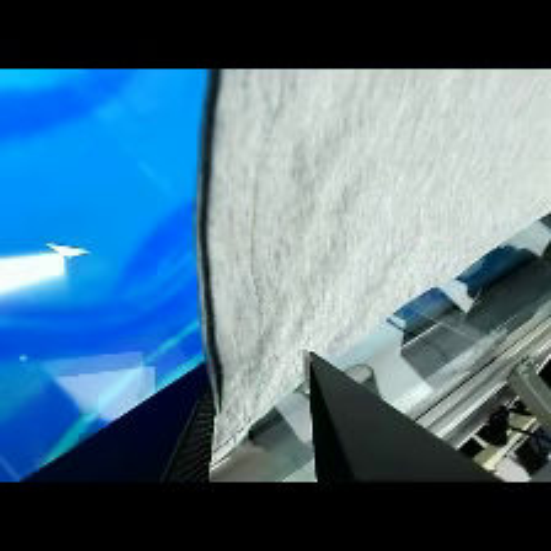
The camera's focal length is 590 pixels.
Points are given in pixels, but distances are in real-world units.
1. How far would I have to move to get from the spot at (161, 210) to the spot at (38, 279) in a straight line?
Somewhere around 39 mm.
2. From where the camera is, is the spot at (70, 279) the more distant one compared to the spot at (166, 89)? Yes or no?
Yes.
3. Camera distance of the spot at (40, 239)?
151 mm or so.
4. I want to know how far the spot at (23, 276) is from the camera.
Roughly 156 mm.
5. Which is further into the scene, the spot at (158, 99) or the spot at (161, 210)?
My answer is the spot at (161, 210).
6. How much distance separates the camera from the spot at (38, 279)?
The spot at (38, 279) sits about 160 mm away.
